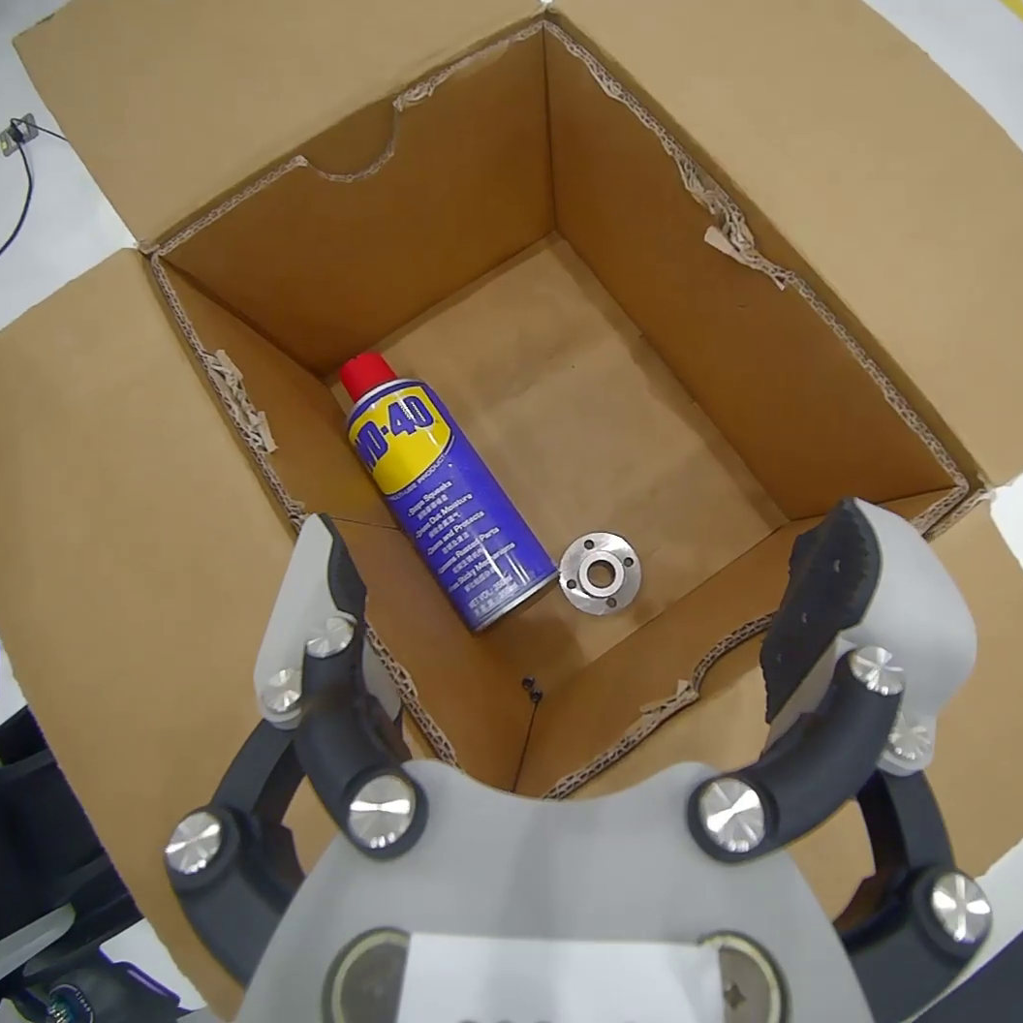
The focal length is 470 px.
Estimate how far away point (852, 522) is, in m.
0.09
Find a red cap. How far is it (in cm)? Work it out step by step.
Location: (368, 375)
Edges: (344, 386), (387, 361)
Apparent span = √((387 - 344)² + (386 - 361)²) = 50 px
Real span ≈ 3.1 cm
Depth = focal length × real span / apparent span = 470 × 3.1 / 50 = 29.1 cm
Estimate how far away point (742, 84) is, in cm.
19.9
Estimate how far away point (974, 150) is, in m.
0.19
